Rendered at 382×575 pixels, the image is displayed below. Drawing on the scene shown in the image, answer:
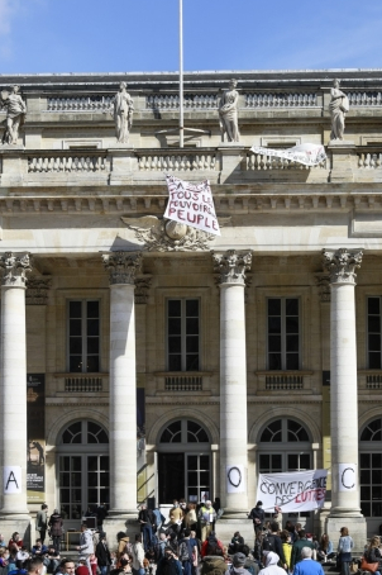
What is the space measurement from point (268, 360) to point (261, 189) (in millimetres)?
6787

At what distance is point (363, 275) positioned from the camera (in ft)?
137

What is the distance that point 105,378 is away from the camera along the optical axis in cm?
4182

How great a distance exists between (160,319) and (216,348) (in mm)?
1938

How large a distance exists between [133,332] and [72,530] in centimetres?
721

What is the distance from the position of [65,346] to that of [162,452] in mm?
4349

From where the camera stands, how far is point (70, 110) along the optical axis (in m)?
43.1

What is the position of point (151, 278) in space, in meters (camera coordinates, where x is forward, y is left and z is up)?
(41.93, 1.20, 0.29)

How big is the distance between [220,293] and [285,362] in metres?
4.93

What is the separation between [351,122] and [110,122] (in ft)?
24.2

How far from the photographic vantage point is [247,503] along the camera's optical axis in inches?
1491

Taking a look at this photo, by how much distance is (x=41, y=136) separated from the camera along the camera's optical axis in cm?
4302

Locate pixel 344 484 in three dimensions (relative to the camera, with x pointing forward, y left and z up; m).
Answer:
(36.90, -4.07, -5.21)

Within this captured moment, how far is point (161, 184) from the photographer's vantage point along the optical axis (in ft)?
122

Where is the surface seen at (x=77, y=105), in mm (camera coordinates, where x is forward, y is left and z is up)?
(43017, 3508, 5624)

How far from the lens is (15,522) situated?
36865 millimetres

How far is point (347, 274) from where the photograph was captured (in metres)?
37.5

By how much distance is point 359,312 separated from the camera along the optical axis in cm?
4158
